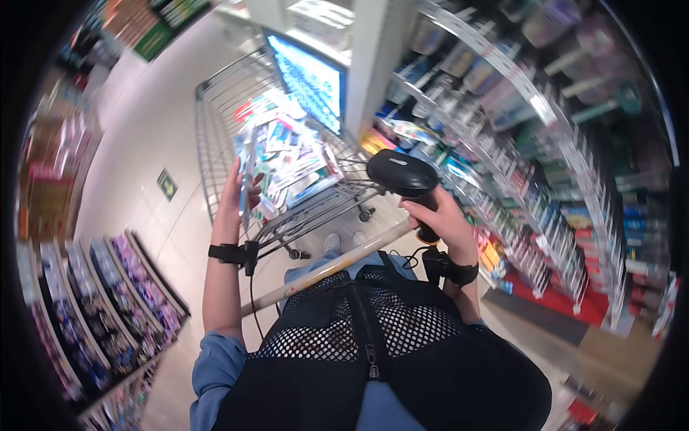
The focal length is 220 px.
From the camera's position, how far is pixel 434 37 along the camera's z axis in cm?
43.8

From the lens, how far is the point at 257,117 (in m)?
0.84

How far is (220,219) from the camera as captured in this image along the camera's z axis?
364 mm

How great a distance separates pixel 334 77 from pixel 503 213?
98.0 centimetres

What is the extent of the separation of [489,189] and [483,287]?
3.667ft

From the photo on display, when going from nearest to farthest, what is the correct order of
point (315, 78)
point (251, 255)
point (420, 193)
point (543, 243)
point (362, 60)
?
point (420, 193) < point (251, 255) < point (362, 60) < point (543, 243) < point (315, 78)

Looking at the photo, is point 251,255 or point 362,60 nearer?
point 251,255

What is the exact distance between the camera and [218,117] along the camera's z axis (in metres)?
0.79

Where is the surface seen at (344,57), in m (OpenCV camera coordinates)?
(-0.014, -0.493, 0.530)

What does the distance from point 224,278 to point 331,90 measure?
0.82 m

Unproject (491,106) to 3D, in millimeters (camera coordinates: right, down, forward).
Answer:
(414, -337, 477)

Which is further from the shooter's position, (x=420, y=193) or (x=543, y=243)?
(x=543, y=243)

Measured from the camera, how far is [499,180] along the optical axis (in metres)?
0.58

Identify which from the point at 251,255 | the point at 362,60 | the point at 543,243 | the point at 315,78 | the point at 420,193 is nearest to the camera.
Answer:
the point at 420,193

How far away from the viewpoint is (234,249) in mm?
369

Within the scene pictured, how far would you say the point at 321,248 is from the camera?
1.37 m

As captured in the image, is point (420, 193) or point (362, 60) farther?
point (362, 60)

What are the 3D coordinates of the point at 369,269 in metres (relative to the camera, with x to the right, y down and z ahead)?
(0.040, 0.095, 0.433)

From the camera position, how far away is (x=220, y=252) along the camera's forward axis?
0.35 meters

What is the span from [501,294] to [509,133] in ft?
4.21

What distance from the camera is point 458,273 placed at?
0.31 metres

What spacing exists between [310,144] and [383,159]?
1.878 ft

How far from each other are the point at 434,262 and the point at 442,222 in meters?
0.08
